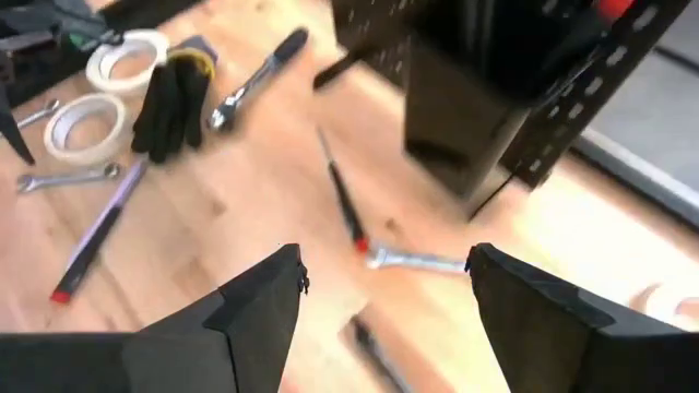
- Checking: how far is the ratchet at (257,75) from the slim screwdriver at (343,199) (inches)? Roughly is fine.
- 8 in
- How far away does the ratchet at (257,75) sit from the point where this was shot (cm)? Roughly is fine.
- 46 cm
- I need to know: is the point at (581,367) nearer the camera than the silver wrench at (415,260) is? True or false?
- True
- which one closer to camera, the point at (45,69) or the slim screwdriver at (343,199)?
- The slim screwdriver at (343,199)
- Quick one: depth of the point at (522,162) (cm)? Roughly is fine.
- 33 cm
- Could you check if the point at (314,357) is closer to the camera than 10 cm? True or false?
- False
